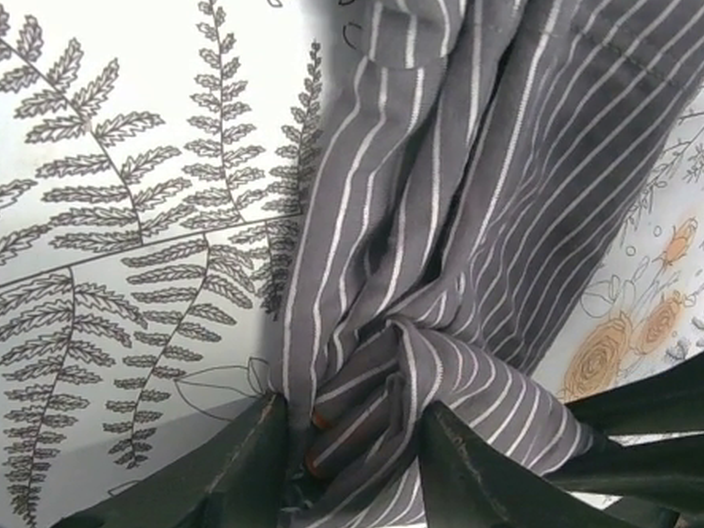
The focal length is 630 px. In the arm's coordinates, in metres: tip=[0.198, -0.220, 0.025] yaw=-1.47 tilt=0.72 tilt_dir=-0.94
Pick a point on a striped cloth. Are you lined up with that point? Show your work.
Striped cloth: pixel (510, 105)
Where the gripper would land, going straight down: (349, 410)
Gap right in the image ≈ 0.039 m
Gap up in the image ≈ 0.066 m
Image right, in the arm's axes = (cos(yaw), sin(yaw)) = (cos(-1.47), sin(-1.47)) = (0.101, -0.995)
Image up, in the arm's axes = (-sin(yaw), cos(yaw)) = (0.995, 0.101)
Move = gap right · image right + gap up · image up = 0.039 · (0.101, -0.995) + 0.066 · (0.995, 0.101) = (0.070, -0.032) m
Goal = tip + move = (0.198, -0.220) + (0.070, -0.032) = (0.268, -0.252) m
Length of the move = √(0.070² + (-0.032)²) = 0.077 m
Lined up (within 0.02 m)? 0.077 ≥ 0.02, so no
